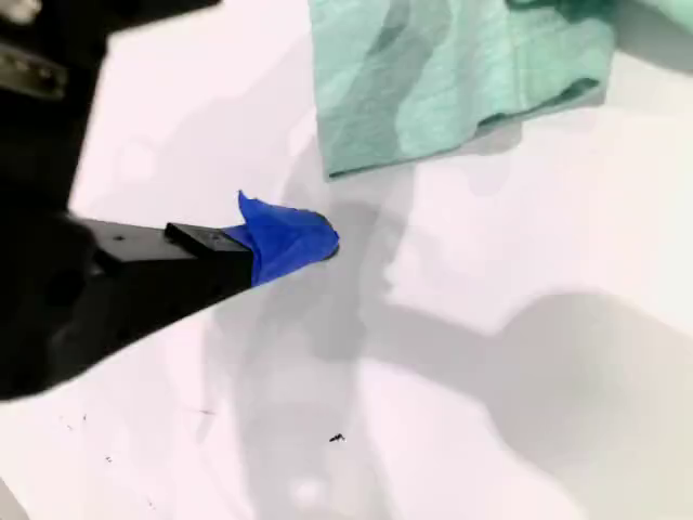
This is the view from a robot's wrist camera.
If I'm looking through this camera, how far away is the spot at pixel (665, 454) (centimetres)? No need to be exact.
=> Looks like 9 cm.
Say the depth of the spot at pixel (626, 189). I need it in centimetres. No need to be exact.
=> The spot at pixel (626, 189) sits about 10 cm away.
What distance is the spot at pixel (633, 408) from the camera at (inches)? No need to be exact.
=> Looks like 4 in.
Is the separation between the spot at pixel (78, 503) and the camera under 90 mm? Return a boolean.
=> False
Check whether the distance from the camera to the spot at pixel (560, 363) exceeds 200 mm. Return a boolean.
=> False
